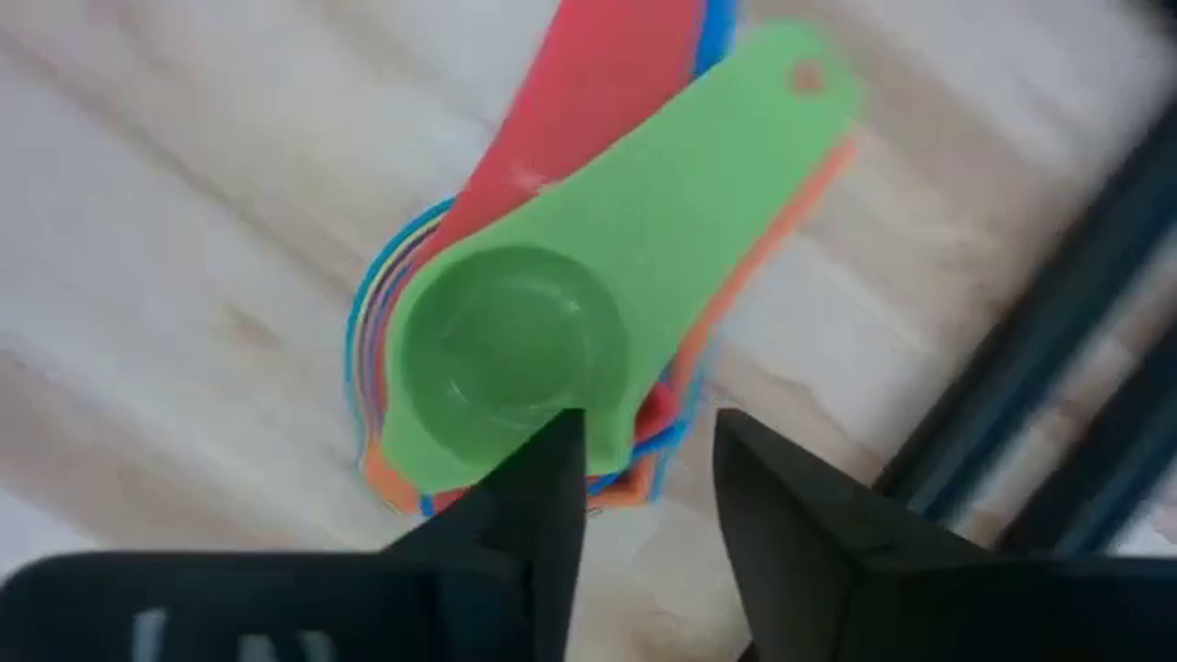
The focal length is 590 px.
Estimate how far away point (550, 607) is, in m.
0.071
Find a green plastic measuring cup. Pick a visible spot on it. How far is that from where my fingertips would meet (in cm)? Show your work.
Where the fingertips would meet: pixel (650, 435), depth ≈ 10.9 cm
Green plastic measuring cup: pixel (545, 315), depth ≈ 12.3 cm
Forward = object depth − fingertip depth = 12.3 − 10.9 = 1.4 cm
Right of the fingertips ≈ -2.0 cm
Down from the fingertips ≈ -2.2 cm
Distance = √(forward² + right² + down²) = √(1.4² + (-2.0)² + (-2.2)²) = 3.3 cm
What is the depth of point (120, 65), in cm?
17.5
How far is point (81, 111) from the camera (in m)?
0.176
